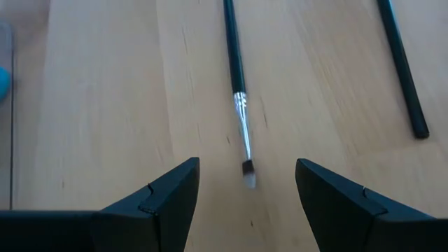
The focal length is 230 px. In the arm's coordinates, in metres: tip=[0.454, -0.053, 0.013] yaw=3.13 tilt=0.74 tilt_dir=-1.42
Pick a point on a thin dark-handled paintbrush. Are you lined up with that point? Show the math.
Thin dark-handled paintbrush: at (236, 63)
Where the gripper would land if lowered straight down: (248, 173)
Gap right in the picture ≈ -0.006 m
Gap up in the picture ≈ 0.068 m
Picture right, in the arm's axes = (cos(yaw), sin(yaw)) = (cos(3.13), sin(3.13)) = (-1.000, 0.012)
Picture up, in the arm's axes = (-sin(yaw), cos(yaw)) = (-0.012, -1.000)
Move = gap right · picture right + gap up · picture up = -0.006 · (-1.000, 0.012) + 0.068 · (-0.012, -1.000) = (0.005, -0.068) m
New position = tip + move = (0.454, -0.053) + (0.005, -0.068) = (0.459, -0.121) m
Distance to move = √(0.005² + (-0.068)²) = 0.068 m
Lined up (within 0.02 m)? 0.068 ≥ 0.02, so no
